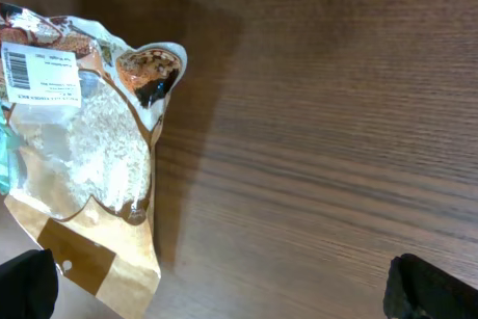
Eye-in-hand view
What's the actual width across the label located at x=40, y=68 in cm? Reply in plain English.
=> Around 4.8 centimeters, I'd say.
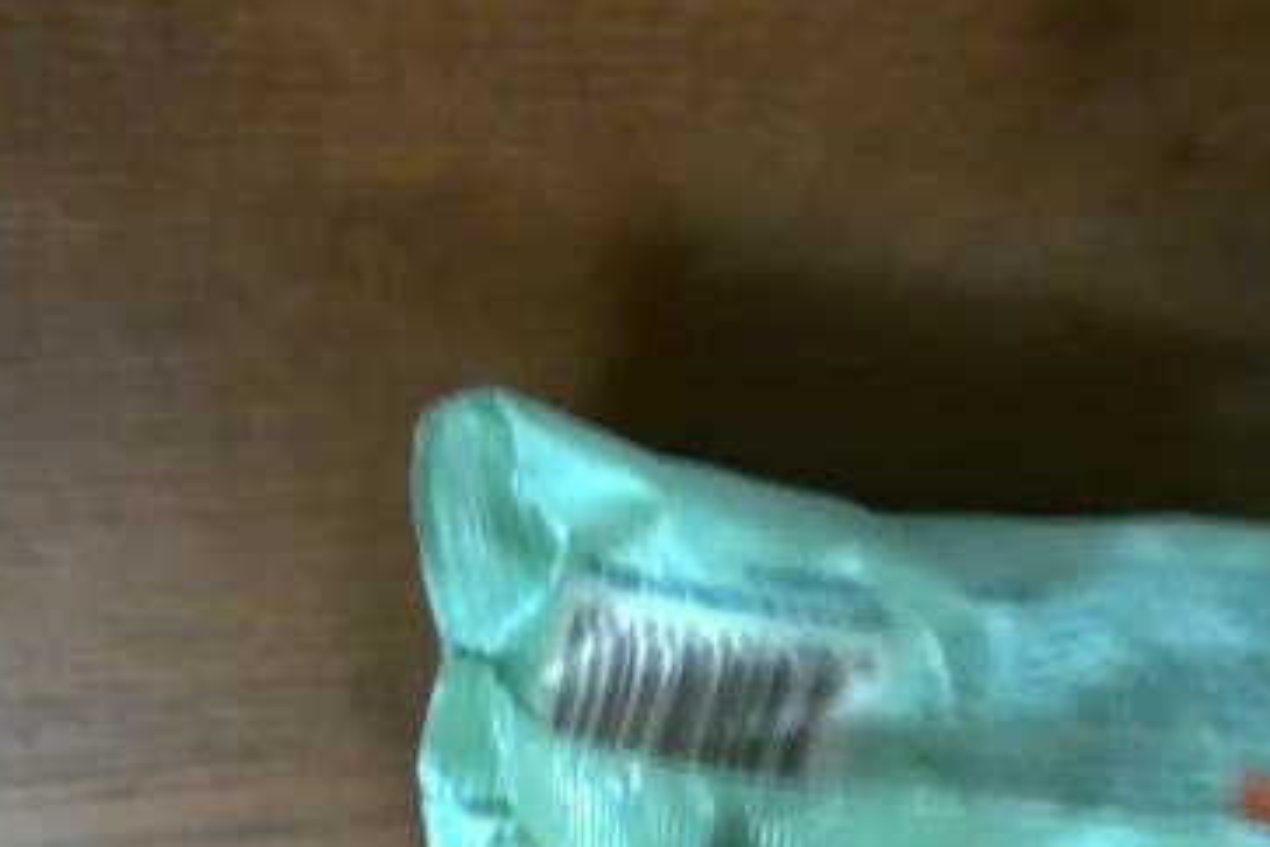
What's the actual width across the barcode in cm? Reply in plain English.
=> Around 1.2 centimeters, I'd say.
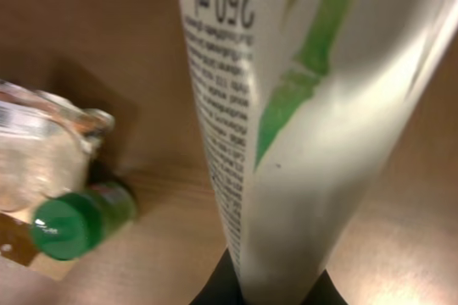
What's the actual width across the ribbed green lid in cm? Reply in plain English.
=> Around 7.0 centimeters, I'd say.
